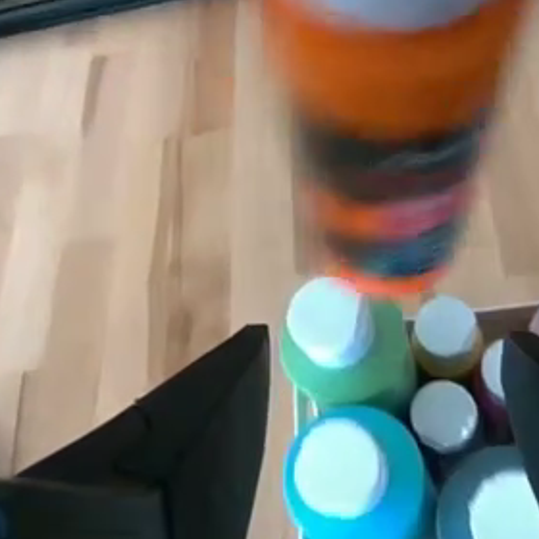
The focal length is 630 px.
Operator: How far should the jaws open to grab the white cap located at (339, 470)? [cm] Round it.
Robot: 3 centimeters, roughly.
Operator: Find the distance between the white cap located at (339, 470) and the camera. [cm] Round it.
Robot: Roughly 19 centimeters.
